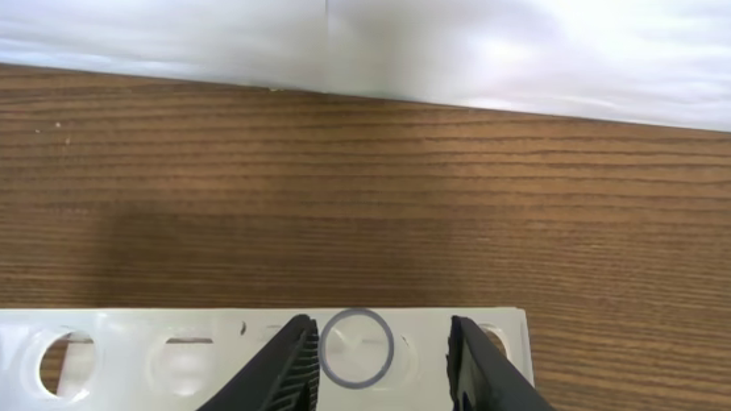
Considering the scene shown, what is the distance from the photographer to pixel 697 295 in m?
0.23

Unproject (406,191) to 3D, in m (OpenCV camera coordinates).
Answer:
(0.023, -0.008, 0.246)

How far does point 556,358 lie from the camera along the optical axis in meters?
0.22

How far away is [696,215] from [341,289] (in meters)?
0.22

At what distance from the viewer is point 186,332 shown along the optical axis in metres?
0.12

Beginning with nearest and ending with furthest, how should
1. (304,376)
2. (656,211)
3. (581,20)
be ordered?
(304,376), (581,20), (656,211)

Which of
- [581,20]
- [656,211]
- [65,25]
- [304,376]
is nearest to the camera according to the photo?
[304,376]

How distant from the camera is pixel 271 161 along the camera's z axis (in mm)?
245

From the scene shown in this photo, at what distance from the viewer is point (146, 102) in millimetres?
254

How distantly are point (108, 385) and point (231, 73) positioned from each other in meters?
0.18

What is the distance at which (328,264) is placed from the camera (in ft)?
0.74

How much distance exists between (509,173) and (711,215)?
12.9 centimetres

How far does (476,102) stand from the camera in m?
0.27

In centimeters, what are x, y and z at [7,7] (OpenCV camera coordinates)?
(-17.6, -9.7, 21.9)

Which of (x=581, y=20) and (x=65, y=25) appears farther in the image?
(x=65, y=25)

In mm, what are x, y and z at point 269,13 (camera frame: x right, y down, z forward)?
(-47, -94, 212)

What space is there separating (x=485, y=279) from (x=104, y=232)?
200mm

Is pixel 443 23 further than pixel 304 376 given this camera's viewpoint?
Yes

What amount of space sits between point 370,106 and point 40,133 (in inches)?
7.26

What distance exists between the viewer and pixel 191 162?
0.24m

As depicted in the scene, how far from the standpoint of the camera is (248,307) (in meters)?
0.21

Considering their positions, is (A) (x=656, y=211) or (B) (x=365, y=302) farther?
(A) (x=656, y=211)

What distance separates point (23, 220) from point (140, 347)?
0.16 m
